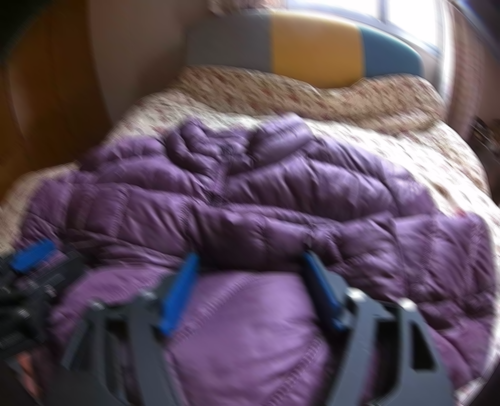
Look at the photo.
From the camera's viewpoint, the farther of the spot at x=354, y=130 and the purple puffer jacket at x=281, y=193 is the spot at x=354, y=130.
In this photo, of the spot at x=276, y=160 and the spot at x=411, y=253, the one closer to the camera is the spot at x=411, y=253.
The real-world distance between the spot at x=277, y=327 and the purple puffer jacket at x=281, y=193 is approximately 0.106m.
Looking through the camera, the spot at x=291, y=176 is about 0.162m away.
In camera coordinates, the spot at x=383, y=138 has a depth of 0.407m.
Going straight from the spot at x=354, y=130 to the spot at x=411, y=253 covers 0.446m.
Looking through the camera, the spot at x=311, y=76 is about 0.588m away.
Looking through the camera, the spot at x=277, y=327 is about 0.077m away.
